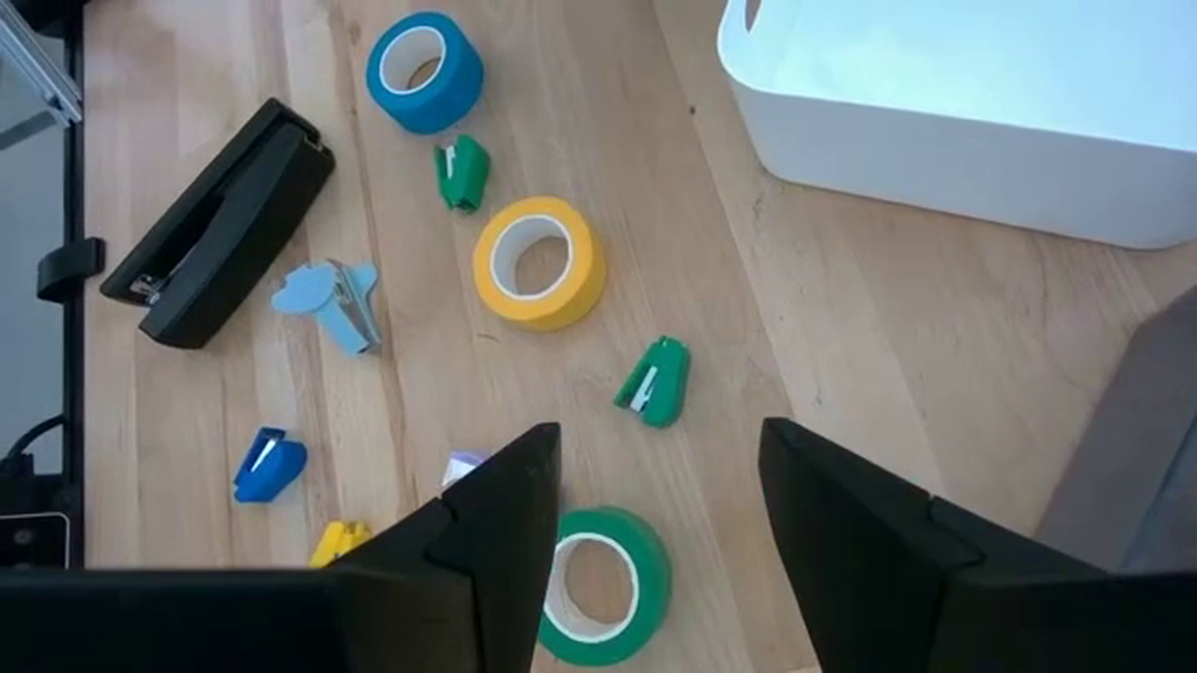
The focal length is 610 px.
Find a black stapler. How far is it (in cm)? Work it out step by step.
Location: (189, 272)
Edges: (142, 327), (315, 128)
Size in the image = sqrt((315 - 142)**2 + (327 - 128)**2) = 264 px
Physical size ~ 15.1 cm
Distance from the camera = focal length * physical size / size in the image = 610 * 15.1 / 264 = 34.9 cm
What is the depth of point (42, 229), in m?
0.441
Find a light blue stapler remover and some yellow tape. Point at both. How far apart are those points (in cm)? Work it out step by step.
Light blue stapler remover: pixel (326, 290), depth ~ 30.0 cm
Yellow tape: pixel (537, 217), depth ~ 29.1 cm
Offset in the image plane ~ 11.1 cm
Depth offset = 30.0 - 29.1 = 0.9 cm
Distance = sqrt(offset in the image plane**2 + depth offset**2) = sqrt(11.1**2 + 0.9**2) = 11.1 cm
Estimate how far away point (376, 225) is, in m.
0.349
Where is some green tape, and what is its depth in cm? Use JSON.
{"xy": [584, 642], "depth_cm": 24.1}
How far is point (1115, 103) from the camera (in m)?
0.245
